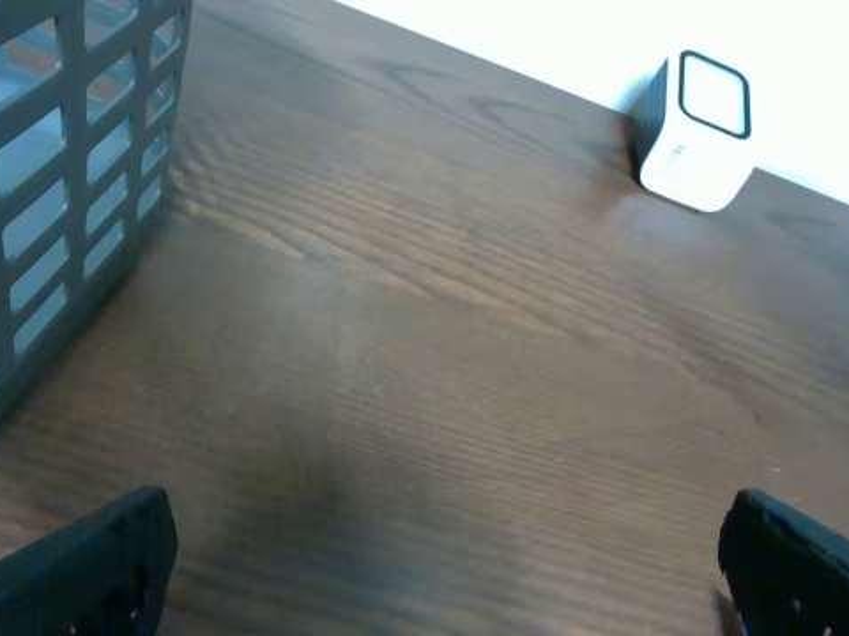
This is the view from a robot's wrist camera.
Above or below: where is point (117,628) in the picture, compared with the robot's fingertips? Below
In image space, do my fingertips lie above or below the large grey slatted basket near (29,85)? Below
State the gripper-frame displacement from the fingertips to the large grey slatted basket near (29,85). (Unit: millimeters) Left: 93 mm, up: 63 mm and forward: 67 mm
